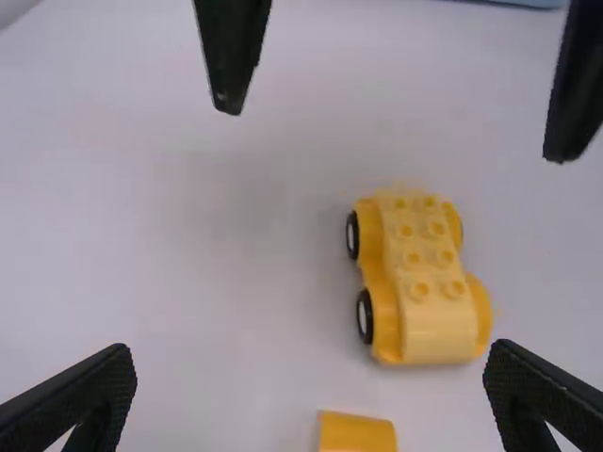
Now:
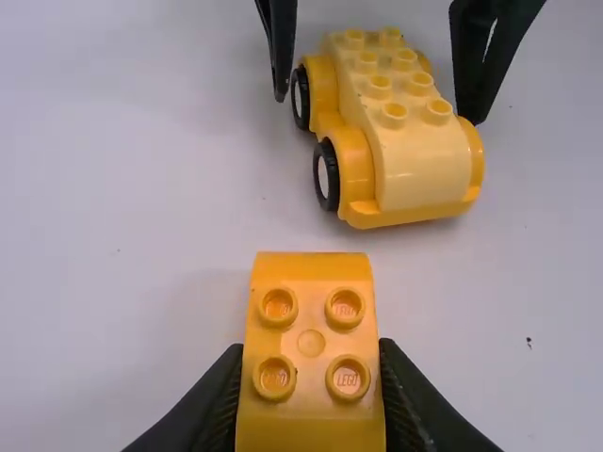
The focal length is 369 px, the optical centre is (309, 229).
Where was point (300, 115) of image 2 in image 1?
[351, 247]
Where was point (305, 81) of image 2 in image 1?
[356, 225]
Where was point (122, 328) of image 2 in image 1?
[208, 421]
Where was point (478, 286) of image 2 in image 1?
[476, 422]
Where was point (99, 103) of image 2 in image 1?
[198, 218]
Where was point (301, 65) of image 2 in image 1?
[354, 211]
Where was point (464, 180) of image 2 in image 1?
[472, 340]
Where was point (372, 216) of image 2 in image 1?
[396, 362]
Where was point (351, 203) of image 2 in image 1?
[381, 349]
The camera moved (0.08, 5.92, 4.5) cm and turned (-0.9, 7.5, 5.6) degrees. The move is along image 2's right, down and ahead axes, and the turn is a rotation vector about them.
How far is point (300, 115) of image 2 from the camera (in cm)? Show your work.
Match in image 1: (351, 247)
Lens distortion: small
Corrected for the turn = (351, 247) rotated by (0.9, -7.5, -5.6) degrees = (304, 239)
Shift in y = 239 - 115 = 124 px
Pixels from centre = 239 - 229 = 10 px
Depth = (focal length · move down - pixels from centre · move ahead) / shift = (369 · 5.92 - 10 · 4.5) / 124 = (2184.48 - 45) / 124 = 2139.48 / 124 = 17.3 cm
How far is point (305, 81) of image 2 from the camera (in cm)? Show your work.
Match in image 1: (356, 225)
Lens distortion: small
Corrected for the turn = (356, 225) rotated by (0.9, -7.5, -5.6) degrees = (307, 217)
Shift in y = 217 - 81 = 136 px
Pixels from centre = 217 - 229 = -12 px
Depth = (focal length · move down - pixels from centre · move ahead) / shift = (369 · 5.92 - (-12) · 4.5) / 136 = (2184.48 - (-54)) / 136 = 2238.48 / 136 = 16.5 cm
